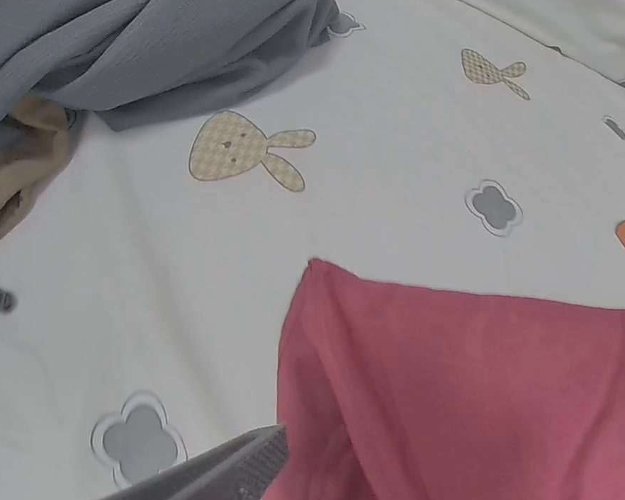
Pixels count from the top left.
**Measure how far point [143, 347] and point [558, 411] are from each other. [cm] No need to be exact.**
23 centimeters

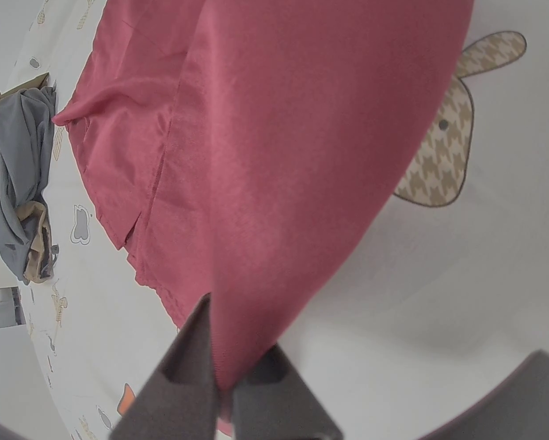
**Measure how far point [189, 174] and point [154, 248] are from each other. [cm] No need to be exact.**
5 centimeters

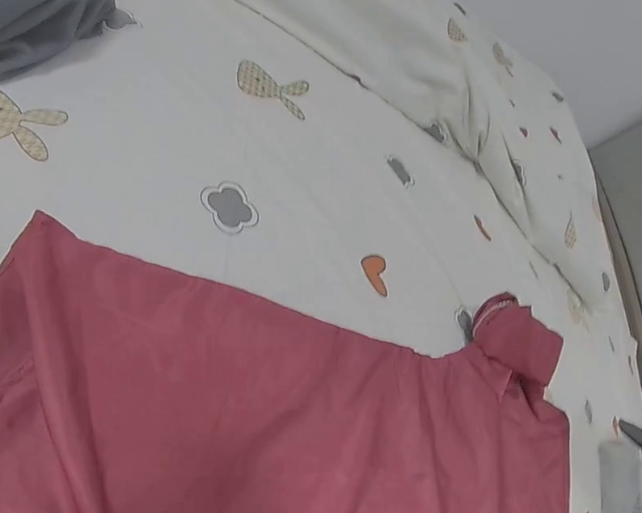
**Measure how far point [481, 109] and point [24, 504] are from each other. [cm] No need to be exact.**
67 centimeters

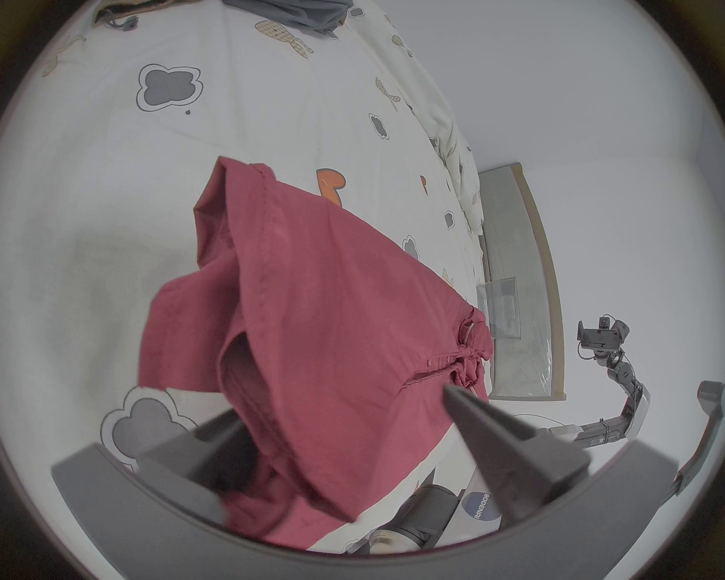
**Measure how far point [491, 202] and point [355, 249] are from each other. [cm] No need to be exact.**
144 centimeters

